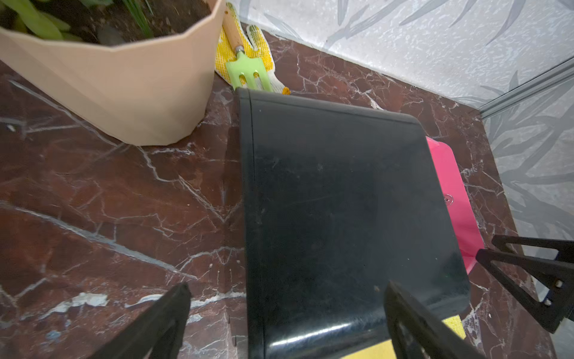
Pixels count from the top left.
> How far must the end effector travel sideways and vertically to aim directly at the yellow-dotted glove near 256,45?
58 mm to the left, then 128 mm up
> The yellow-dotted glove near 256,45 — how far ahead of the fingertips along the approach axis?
400 mm
